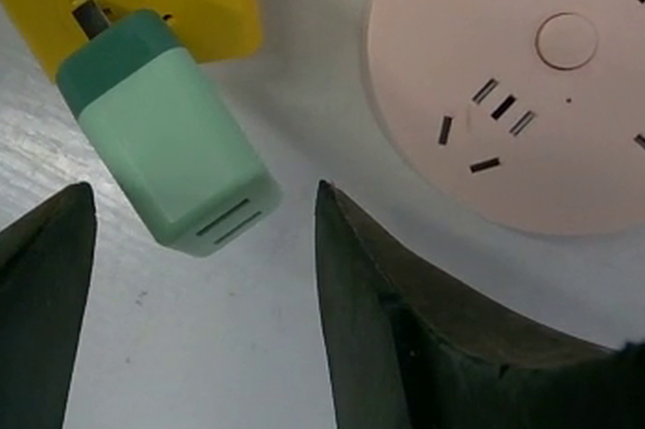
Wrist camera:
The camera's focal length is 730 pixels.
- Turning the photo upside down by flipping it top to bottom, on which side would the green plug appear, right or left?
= left
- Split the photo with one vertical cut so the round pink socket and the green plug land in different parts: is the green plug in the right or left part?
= left
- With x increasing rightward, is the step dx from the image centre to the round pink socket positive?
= yes
